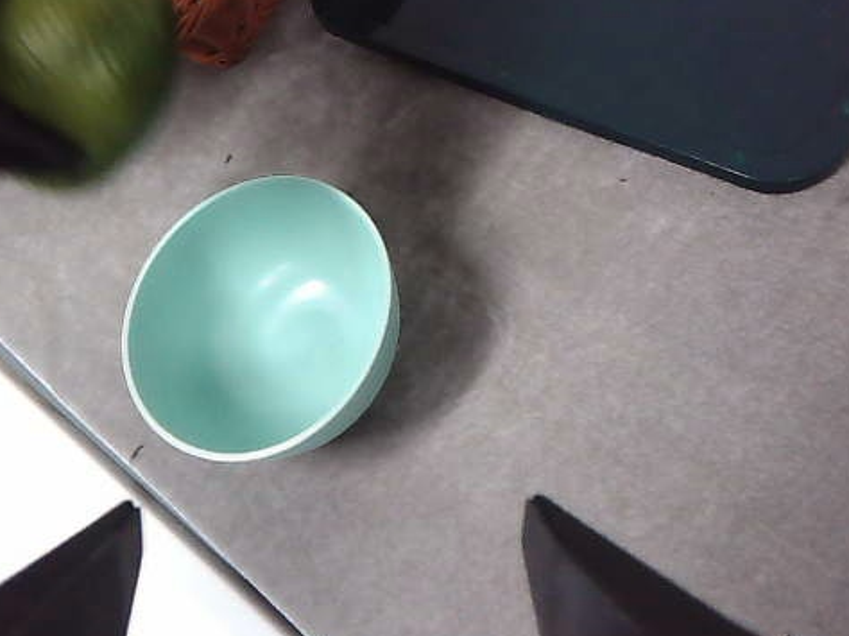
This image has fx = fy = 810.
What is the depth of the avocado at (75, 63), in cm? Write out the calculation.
Real size: about 4.8 cm
Edges: (9, 103), (171, 5)
Size in pixels = sqrt((171 - 9)^2 + (103 - 5)^2) = 189 px
Distance from the camera = focal length * real size / size in pixels = 810 * 4.8 / 189 = 20.6 cm
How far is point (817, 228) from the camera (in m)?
0.30
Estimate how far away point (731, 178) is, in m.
0.31
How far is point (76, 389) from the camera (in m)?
0.42
